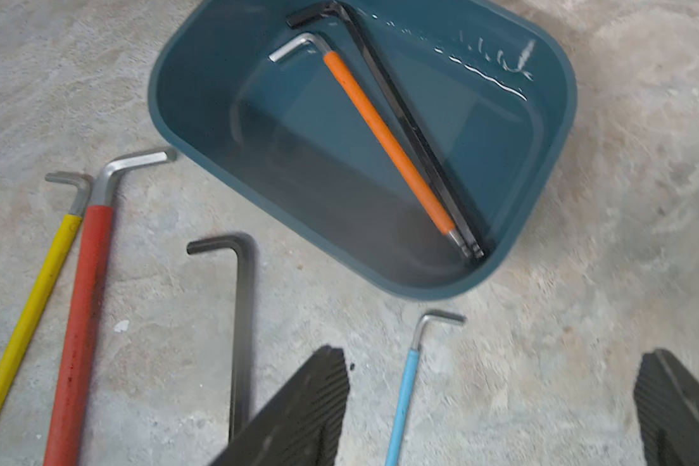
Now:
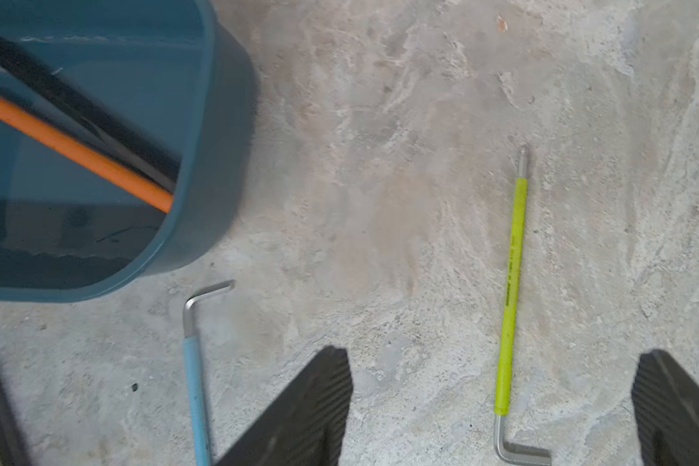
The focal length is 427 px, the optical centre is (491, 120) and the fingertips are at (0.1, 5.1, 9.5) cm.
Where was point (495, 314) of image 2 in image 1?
out of view
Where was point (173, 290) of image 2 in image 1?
[412, 296]
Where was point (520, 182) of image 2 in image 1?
out of view
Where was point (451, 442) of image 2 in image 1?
out of view
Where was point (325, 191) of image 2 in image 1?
[573, 279]
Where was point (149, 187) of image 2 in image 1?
[428, 194]
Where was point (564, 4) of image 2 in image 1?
out of view
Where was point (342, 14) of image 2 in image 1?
[638, 120]
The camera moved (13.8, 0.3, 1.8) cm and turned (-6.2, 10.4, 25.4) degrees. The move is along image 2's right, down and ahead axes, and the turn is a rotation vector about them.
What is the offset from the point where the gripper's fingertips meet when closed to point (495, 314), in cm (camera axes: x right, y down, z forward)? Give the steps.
Match in image 1: out of view, so can't triangulate
Estimated depth ~ 25.2 cm
Right of the camera ~ 0.2 cm
Down from the camera ~ 10.6 cm
Offset = (right, down, depth) - fingertips = (0.2, 10.6, 25.2) - (0.1, 5.1, 9.5) = (0.1, 5.5, 15.7) cm
Would closing now pinch that exact spot? no
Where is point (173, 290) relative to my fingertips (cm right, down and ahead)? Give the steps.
Match in image 1: (412, 296)
Lens distortion: small
Without the rotation = (412, 296) rotated by (6.2, -10.4, -25.4) degrees = (410, 283)
Parallax in x = 410 - 173 = 237 px
Pixels from centre = 410 - 491 = -81 px
Depth = (focal length * move right - pixels from centre * move ahead) / parallax = (427 * 13.8 - (-81) * 1.8) / 237 = (5892.6 - (-145.8)) / 237 = 6038.4 / 237 = 25.5 cm
Right of the camera ~ -19.1 cm
Down from the camera ~ 9.4 cm
Offset = (right, down, depth) - fingertips = (-19.1, 9.4, 25.5) - (0.1, 5.1, 9.5) = (-19.2, 4.3, 16.0) cm
Would closing now pinch that exact spot? no
